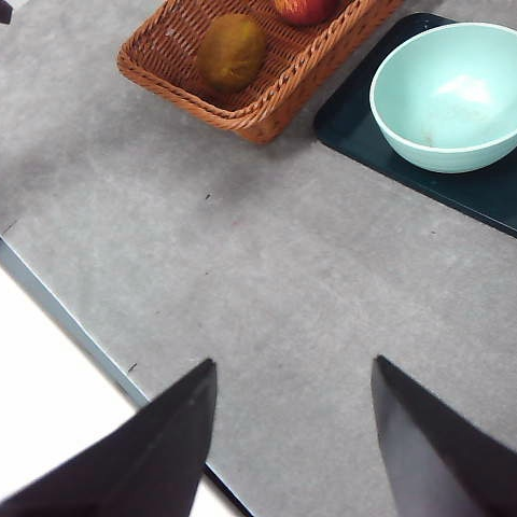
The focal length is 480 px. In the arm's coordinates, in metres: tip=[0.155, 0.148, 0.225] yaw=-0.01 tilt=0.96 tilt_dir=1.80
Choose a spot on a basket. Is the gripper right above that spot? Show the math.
Basket: pixel (263, 114)
Spot straight below the gripper: (396, 479)
Offset right in the image ≈ -0.069 m
Offset up in the image ≈ 0.252 m
Image right, in the arm's axes = (cos(yaw), sin(yaw)) = (cos(-0.01), sin(-0.01)) = (1.000, -0.010)
Image up, in the arm's axes = (-sin(yaw), cos(yaw)) = (0.010, 1.000)
Move = offset right × image right + offset up × image up = -0.069 × (1.000, -0.010) + 0.252 × (0.010, 1.000) = (-0.066, 0.253) m
New position = tip + move = (0.155, 0.148) + (-0.066, 0.253) = (0.089, 0.401) m
Distance to move = √((-0.066)² + 0.253²) = 0.261 m
Lined up (within 0.02 m)? 0.261 ≥ 0.02, so no
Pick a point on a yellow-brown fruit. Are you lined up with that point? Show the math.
Yellow-brown fruit: pixel (229, 50)
Spot straight below the gripper: (396, 479)
Offset right in the image ≈ -0.104 m
Offset up in the image ≈ 0.346 m
Image right, in the arm's axes = (cos(yaw), sin(yaw)) = (cos(-0.01), sin(-0.01)) = (1.000, -0.010)
Image up, in the arm's axes = (-sin(yaw), cos(yaw)) = (0.010, 1.000)
Move = offset right × image right + offset up × image up = -0.104 × (1.000, -0.010) + 0.346 × (0.010, 1.000) = (-0.101, 0.347) m
New position = tip + move = (0.155, 0.148) + (-0.101, 0.347) = (0.054, 0.495) m
Distance to move = √((-0.101)² + 0.347²) = 0.361 m
Lined up (within 0.02 m)? 0.361 ≥ 0.02, so no
